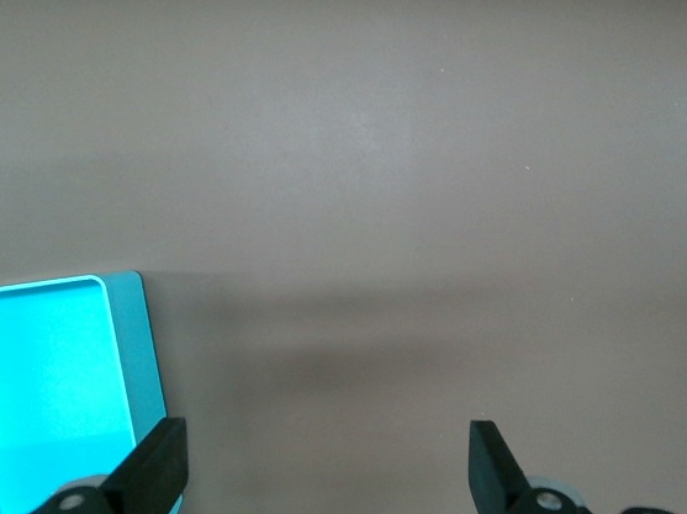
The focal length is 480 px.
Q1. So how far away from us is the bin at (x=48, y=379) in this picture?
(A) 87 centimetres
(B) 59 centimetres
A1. (B)

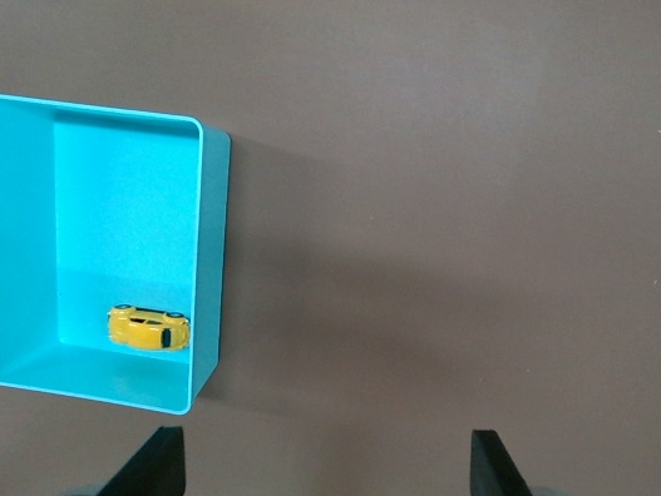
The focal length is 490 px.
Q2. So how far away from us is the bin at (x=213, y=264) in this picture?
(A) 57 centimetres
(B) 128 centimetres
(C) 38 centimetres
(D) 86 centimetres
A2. (A)

